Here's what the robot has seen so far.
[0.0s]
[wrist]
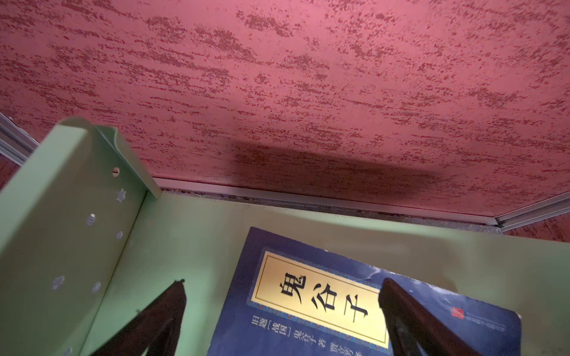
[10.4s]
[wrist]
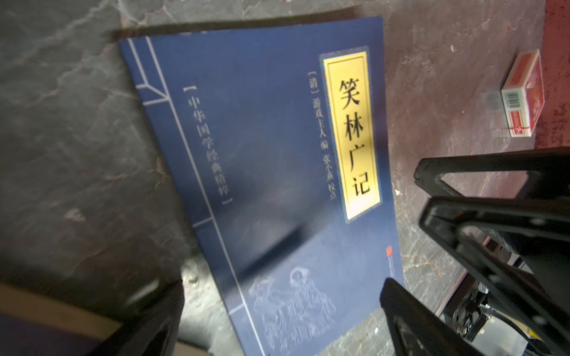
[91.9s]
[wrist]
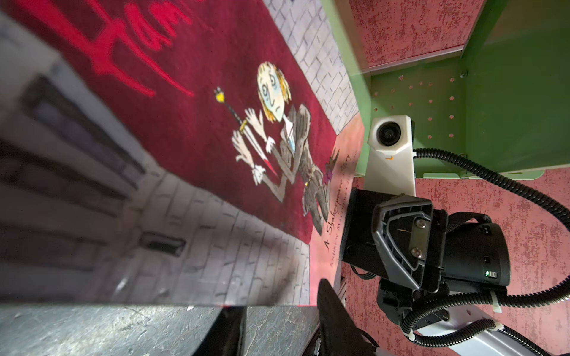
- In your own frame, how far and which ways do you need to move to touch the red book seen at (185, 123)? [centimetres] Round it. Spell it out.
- Left: three centimetres, up: eight centimetres and back: one centimetre
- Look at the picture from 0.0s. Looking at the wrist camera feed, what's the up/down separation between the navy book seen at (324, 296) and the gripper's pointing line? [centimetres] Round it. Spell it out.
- Down: four centimetres
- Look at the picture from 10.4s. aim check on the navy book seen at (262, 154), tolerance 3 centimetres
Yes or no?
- No
